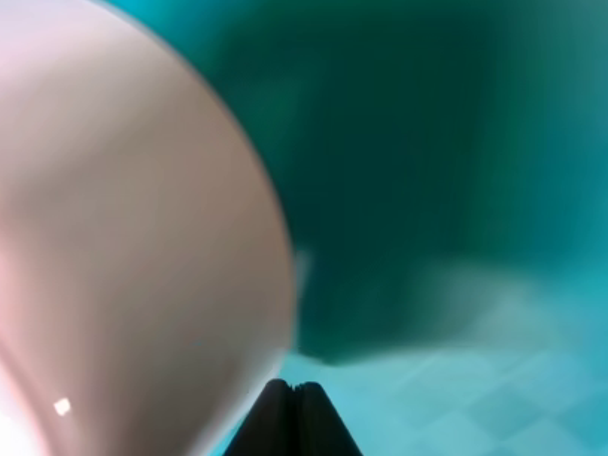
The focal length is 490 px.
<question>Determine whether point column 51, row 359 or point column 458, row 243 is closer to the camera.</question>
<answer>Point column 51, row 359.</answer>
